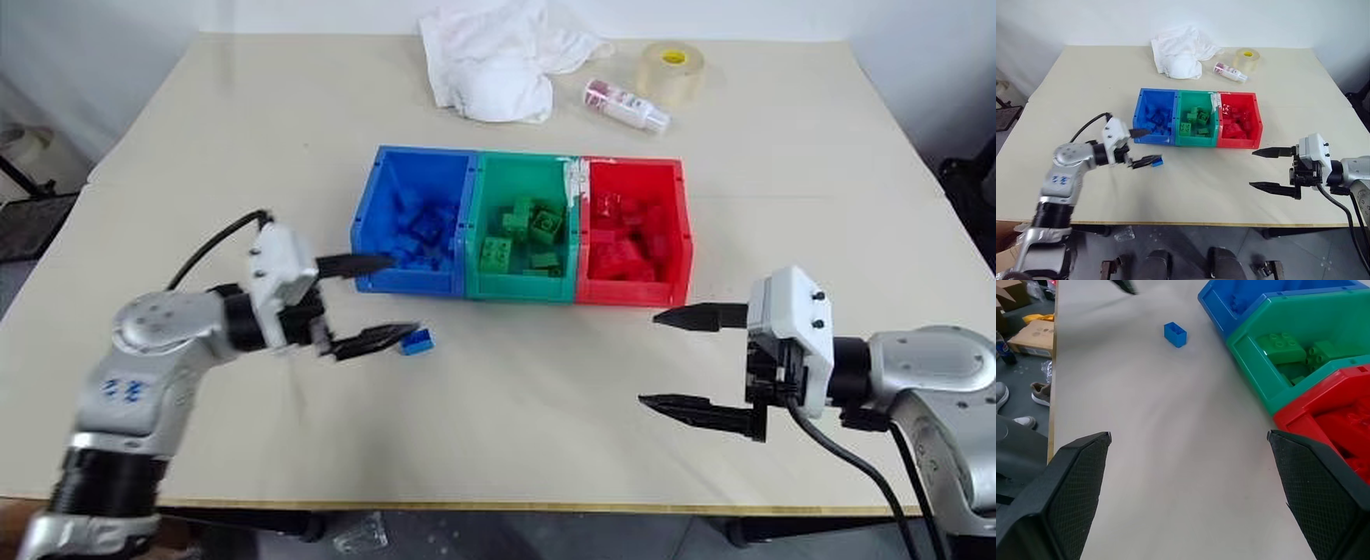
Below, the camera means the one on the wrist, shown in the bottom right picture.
viewer distance to the blue block at <1174, 334> = 32 cm
the blue block at <1174, 334> longest visible dimension = 4 cm
